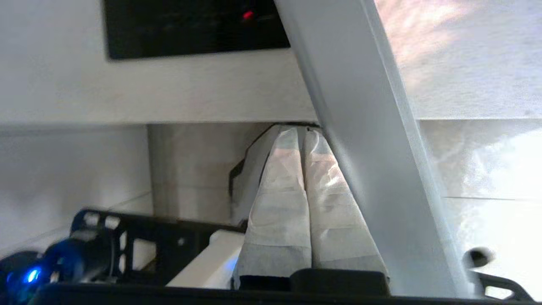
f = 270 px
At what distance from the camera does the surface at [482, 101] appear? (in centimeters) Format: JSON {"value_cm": 33.4}
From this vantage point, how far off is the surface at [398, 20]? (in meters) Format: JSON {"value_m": 0.342}
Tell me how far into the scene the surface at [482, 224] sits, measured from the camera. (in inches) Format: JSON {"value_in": 43.4}
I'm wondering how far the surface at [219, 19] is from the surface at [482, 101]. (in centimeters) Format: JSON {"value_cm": 36.1}
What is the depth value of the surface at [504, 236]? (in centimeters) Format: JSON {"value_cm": 109.1}
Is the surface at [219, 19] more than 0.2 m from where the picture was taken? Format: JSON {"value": true}
